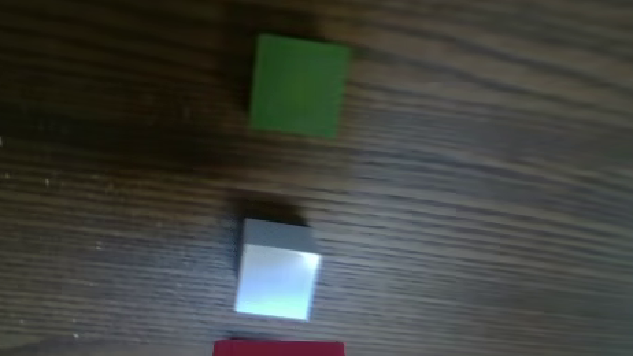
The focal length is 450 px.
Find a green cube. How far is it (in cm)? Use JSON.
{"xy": [300, 71], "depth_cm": 12.5}
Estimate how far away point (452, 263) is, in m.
0.180
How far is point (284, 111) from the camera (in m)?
0.128
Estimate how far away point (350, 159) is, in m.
0.162
